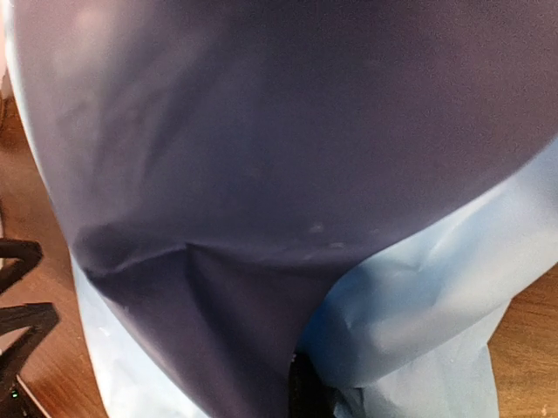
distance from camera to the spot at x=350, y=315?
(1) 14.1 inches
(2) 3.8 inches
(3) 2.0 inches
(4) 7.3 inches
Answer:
2
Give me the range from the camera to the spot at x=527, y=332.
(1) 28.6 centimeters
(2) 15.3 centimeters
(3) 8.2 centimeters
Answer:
3
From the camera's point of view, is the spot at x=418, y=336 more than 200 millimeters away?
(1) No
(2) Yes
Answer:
1
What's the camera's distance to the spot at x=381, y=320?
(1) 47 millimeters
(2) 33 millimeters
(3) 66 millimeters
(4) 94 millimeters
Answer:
4
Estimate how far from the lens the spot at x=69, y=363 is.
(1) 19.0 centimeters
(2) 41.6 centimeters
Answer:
1
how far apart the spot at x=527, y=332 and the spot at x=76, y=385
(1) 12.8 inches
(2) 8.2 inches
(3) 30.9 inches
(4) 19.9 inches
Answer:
1
